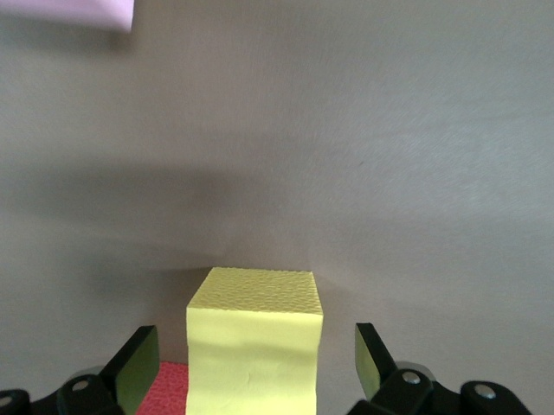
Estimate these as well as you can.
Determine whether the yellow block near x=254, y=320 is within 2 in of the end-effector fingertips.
Yes
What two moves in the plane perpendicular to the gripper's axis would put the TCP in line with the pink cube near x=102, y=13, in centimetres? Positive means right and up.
[-8.8, 16.6]
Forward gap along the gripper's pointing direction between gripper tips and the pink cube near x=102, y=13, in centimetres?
4.3
